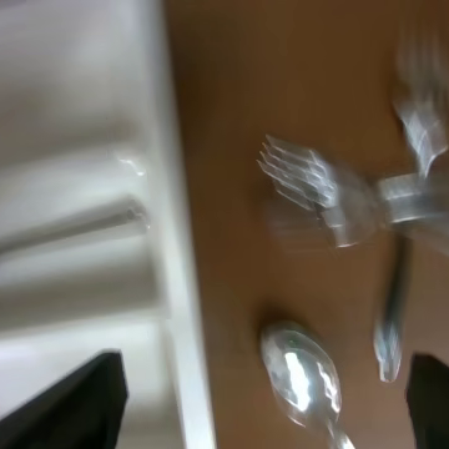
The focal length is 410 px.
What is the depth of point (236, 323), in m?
0.279
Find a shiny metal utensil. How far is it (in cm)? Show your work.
Position in the image: (299, 367)
Edge pixels: (277, 399), (337, 378)
Size in pixels = √((337 − 277)² + (399 − 378)²) = 64 px
Actual size ≈ 4.3 cm
Depth = focal length × actual size ÷ size in pixels = 410 × 4.3 ÷ 64 = 27.5 cm
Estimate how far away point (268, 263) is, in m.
0.276
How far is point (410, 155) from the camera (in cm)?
26.3
